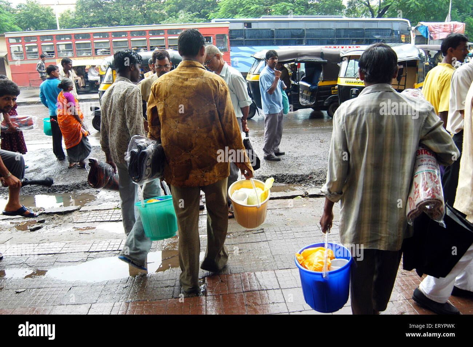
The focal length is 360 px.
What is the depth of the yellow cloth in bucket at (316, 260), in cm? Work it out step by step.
Opposite edges: (296, 259), (334, 257)
Physical span ≈ 24.6 cm
Apparent span = √((334 − 296)² + (259 − 257)²) = 38 px
Depth = focal length × physical span / apparent span = 360 × 24.6 / 38 = 233.1 cm
